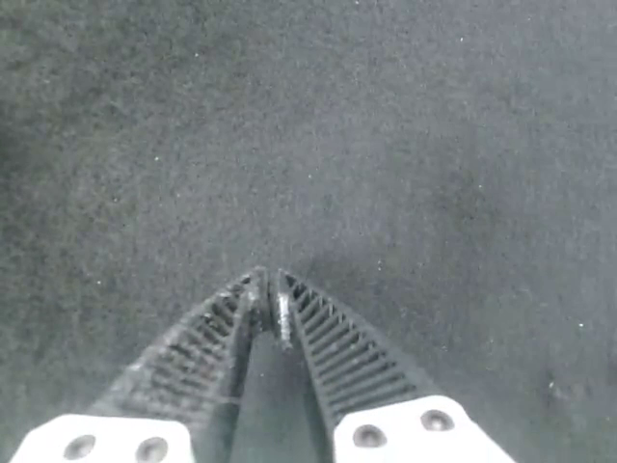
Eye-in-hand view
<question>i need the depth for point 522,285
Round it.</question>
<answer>Maybe 20cm.</answer>
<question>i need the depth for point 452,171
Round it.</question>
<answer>Maybe 20cm.</answer>
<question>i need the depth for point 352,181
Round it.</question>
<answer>Maybe 18cm.</answer>
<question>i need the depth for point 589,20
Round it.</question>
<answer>Maybe 25cm.</answer>
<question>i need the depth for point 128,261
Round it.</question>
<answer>Maybe 15cm.</answer>
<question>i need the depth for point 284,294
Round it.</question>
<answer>Maybe 12cm.</answer>
